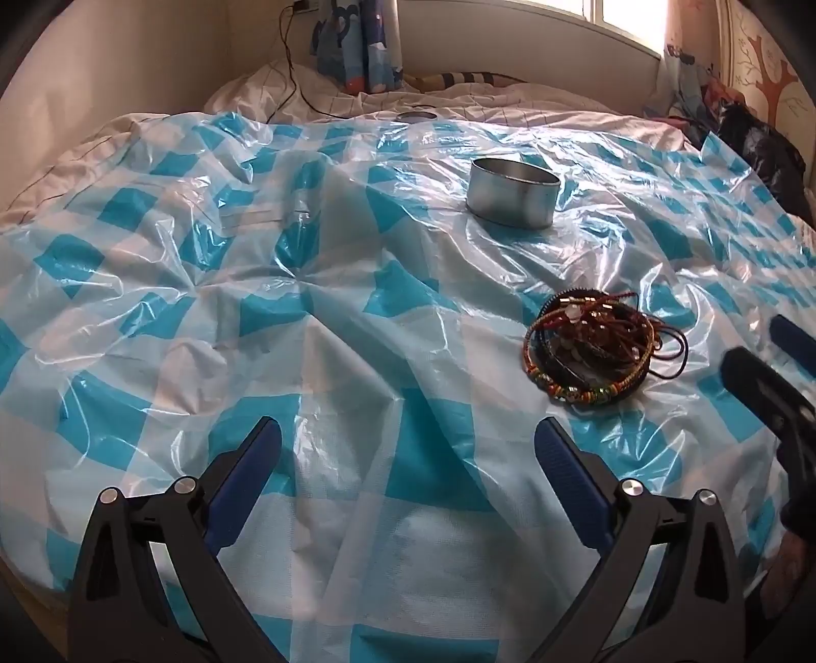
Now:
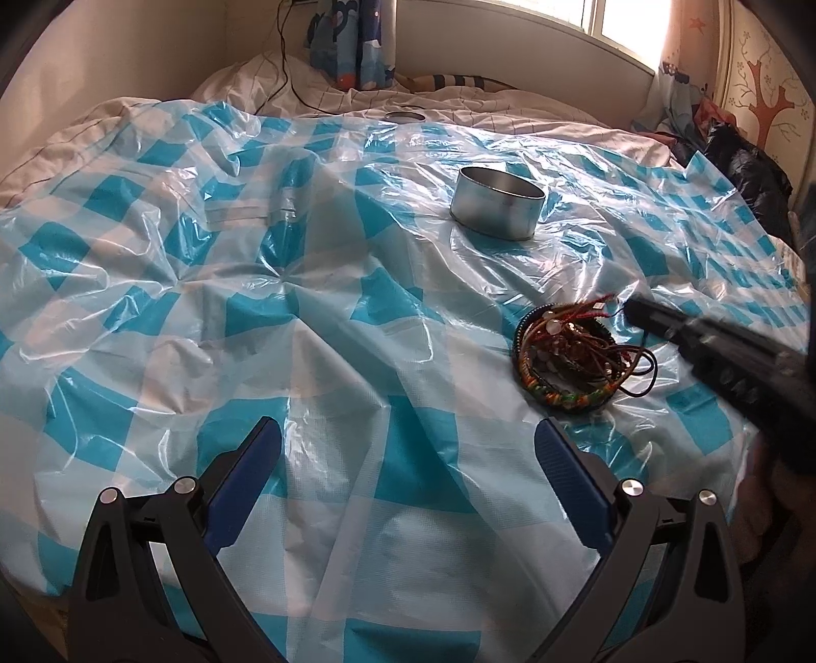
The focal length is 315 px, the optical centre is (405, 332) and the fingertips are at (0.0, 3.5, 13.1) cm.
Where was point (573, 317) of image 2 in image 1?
[596, 303]
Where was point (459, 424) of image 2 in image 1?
[476, 416]
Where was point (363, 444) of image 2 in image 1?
[374, 439]
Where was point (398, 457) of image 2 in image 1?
[410, 452]
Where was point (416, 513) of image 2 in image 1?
[430, 512]
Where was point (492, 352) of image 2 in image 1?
[513, 341]
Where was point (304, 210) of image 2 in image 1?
[317, 211]
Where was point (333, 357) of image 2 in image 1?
[345, 351]
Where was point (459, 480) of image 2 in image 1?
[475, 476]
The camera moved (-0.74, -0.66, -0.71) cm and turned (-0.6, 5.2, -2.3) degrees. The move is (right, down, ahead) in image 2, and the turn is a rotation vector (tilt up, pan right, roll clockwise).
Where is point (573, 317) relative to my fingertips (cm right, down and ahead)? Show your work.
Match in image 1: (596, 303)
Lens distortion: too large to triangulate
Depth ≈ 19.1 cm
Right of the camera ≈ 11.3 cm
Down from the camera ≈ -1.0 cm
Offset = (right, down, depth) - fingertips = (11.3, -1.0, 19.1) - (0.0, 3.5, 13.1) = (11.3, -4.5, 6.0) cm
Would the fingertips close on that exact spot? no
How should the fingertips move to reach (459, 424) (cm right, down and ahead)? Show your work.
Match in image 1: (476, 416)
Lens distortion: small
Corrected for the turn = (476, 416) rotated by (0.6, -5.2, 2.3) degrees = (443, 413)
Parallax in x = 443 - 459 = -16 px
Pixels from centre = 443 - 405 = 38 px
Depth = (focal length * move right - pixels from centre * move ahead) / parallax = (315 * (-0.74) - 38 * (-0.71)) / (-16) = (-233.1 - (-26.98)) / (-16) = -206.12 / (-16) = 12.9 cm
Right of the camera ≈ 2.3 cm
Down from the camera ≈ 3.9 cm
Offset = (right, down, depth) - fingertips = (2.3, 3.9, 12.9) - (0.0, 3.5, 13.1) = (2.3, 0.4, -0.2) cm
Would the fingertips close on that exact spot? maybe
